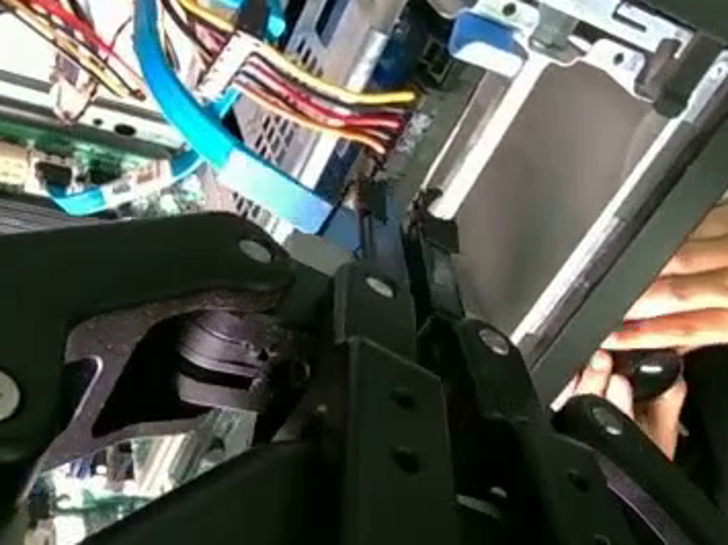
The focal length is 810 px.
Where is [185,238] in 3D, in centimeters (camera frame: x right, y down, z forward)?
(-2.3, -0.4, 10.6)

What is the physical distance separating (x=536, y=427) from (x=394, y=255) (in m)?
0.054

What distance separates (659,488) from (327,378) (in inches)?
1.93

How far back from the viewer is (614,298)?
0.239 metres

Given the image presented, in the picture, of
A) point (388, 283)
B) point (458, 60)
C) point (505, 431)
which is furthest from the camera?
point (458, 60)

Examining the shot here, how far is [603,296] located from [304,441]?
0.165m

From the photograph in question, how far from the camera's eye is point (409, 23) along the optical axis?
7.73 inches

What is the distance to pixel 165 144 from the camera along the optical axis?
34.9cm

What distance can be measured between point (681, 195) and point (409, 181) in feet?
0.242

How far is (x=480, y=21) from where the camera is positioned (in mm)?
189

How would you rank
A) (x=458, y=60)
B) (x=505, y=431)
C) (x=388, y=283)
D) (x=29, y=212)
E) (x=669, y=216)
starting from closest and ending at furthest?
(x=505, y=431), (x=388, y=283), (x=458, y=60), (x=669, y=216), (x=29, y=212)

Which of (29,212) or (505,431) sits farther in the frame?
(29,212)

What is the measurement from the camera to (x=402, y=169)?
0.210 m

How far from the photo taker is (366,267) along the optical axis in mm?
129

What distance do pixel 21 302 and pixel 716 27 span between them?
16.8 centimetres

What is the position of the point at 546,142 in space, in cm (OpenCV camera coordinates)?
(6.2, -4.4, 28.0)

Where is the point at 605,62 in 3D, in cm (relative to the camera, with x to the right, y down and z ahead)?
(6.0, -5.2, 20.4)

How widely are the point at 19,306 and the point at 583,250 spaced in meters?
0.181

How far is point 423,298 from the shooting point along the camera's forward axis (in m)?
0.144

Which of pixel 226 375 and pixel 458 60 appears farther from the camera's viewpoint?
pixel 458 60

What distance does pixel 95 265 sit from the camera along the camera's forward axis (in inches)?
3.60

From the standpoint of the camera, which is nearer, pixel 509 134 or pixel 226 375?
pixel 226 375

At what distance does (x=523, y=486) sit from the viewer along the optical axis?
0.094 metres
